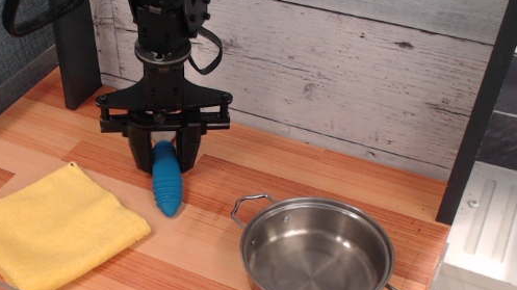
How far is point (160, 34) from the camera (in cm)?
42.6
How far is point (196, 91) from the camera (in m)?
0.48
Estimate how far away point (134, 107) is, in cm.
47.1
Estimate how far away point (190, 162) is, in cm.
51.2
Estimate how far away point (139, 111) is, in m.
0.48
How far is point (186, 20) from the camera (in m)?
0.42
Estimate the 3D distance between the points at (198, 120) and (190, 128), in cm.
0.9
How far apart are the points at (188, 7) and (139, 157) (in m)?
0.14
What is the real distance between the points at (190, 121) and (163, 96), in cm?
3.2
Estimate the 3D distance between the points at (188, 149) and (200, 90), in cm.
4.6
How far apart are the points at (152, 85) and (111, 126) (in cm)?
5.3
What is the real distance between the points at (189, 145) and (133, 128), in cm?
4.7
